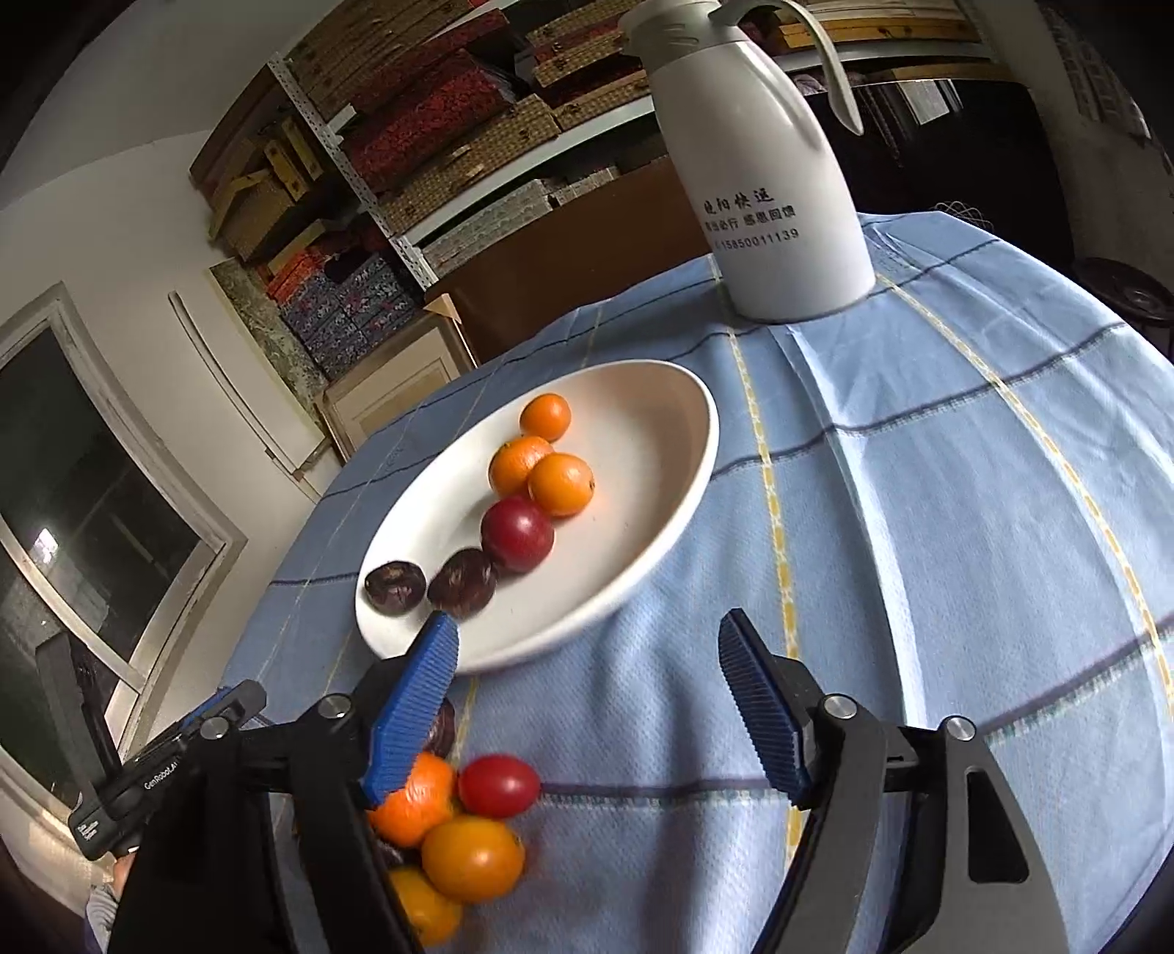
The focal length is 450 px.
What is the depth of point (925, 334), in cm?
22.8
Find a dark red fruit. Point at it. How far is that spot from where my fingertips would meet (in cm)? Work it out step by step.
Where the fingertips would meet: at (594, 624), depth: about 12.9 cm
Dark red fruit: at (515, 528), depth: about 23.3 cm
Forward = object depth - fingertip depth = 23.3 - 12.9 = 10.4 cm
Right of the fingertips: about -4.0 cm
Down from the fingertips: about -2.2 cm
Total distance = sqrt(forward^2 + right^2 + down^2) = sqrt(10.4^2 + (-4.0)^2 + (-2.2)^2) = 11.4 cm
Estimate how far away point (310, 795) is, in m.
0.049
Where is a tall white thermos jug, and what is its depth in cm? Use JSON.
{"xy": [760, 173], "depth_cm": 24.6}
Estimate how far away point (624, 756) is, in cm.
15.3
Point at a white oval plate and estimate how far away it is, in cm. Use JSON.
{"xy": [642, 419], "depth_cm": 30.2}
